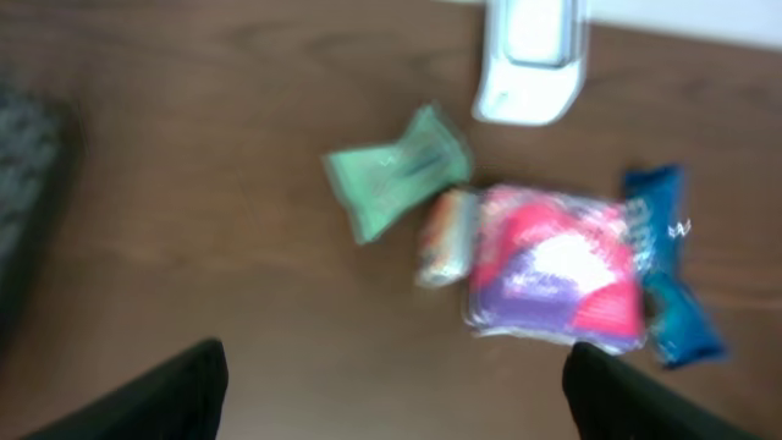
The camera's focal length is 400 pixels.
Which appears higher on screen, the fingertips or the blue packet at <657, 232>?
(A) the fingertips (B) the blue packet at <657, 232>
B
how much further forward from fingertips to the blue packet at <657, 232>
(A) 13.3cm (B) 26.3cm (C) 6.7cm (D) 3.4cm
B
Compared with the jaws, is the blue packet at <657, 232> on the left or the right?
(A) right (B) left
A
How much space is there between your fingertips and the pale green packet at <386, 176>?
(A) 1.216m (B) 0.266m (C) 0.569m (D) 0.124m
B
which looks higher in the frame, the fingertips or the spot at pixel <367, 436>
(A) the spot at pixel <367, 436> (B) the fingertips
B
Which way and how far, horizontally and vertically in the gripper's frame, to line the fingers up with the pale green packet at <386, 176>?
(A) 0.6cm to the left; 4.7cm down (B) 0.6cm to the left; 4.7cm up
A
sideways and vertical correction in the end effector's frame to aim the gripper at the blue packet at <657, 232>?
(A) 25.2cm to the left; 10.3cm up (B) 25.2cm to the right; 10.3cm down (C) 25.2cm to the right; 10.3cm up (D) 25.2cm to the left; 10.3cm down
B
